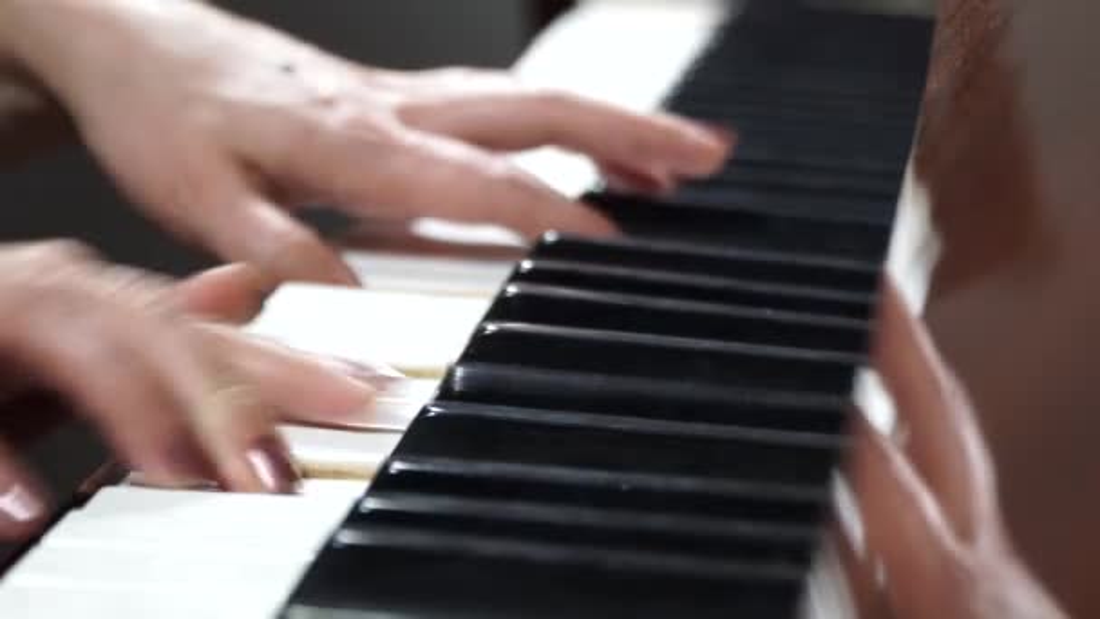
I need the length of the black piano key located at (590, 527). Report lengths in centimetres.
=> Around 8.4 cm.
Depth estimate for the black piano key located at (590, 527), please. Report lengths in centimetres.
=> Around 35.3 cm.
